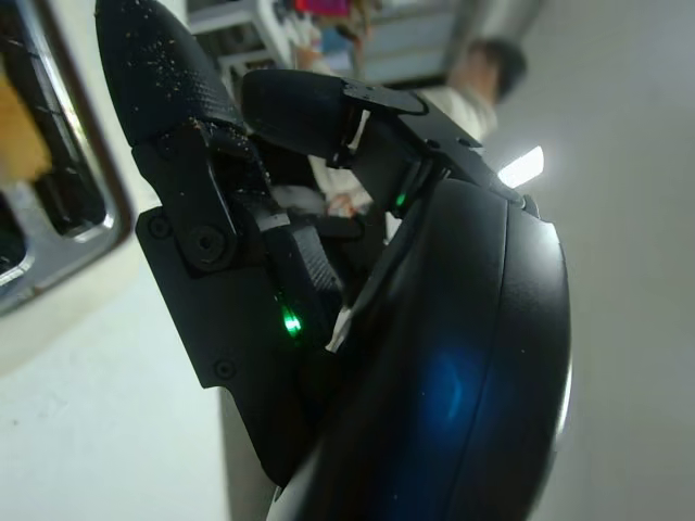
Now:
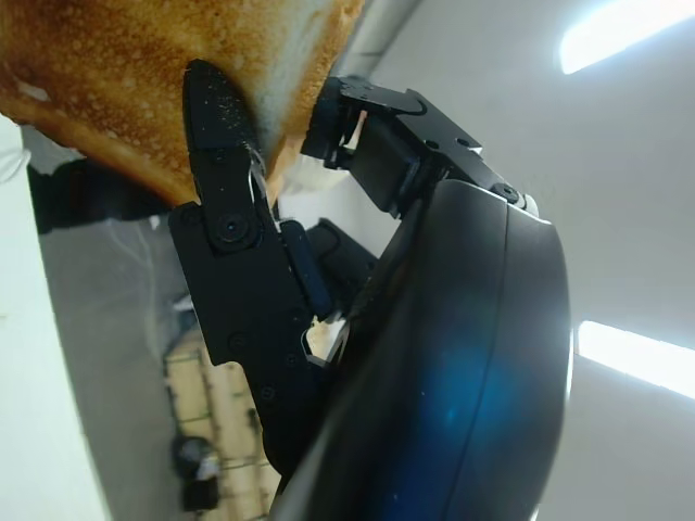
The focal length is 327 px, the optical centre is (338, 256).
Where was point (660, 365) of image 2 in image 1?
out of view
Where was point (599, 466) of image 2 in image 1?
out of view
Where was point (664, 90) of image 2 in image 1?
out of view
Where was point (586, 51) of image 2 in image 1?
out of view
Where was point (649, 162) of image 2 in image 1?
out of view
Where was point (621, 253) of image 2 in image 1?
out of view
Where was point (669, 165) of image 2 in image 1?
out of view
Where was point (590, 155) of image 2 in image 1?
out of view
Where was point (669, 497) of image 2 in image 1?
out of view
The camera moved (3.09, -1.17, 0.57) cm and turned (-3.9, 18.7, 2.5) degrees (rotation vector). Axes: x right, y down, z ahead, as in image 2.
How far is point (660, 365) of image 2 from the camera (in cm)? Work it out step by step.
In image 1: out of view, so can't triangulate
Depth by eye ≈ 188.8 cm
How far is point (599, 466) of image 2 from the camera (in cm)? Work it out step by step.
In image 1: out of view, so can't triangulate
Depth by eye ≈ 214.2 cm
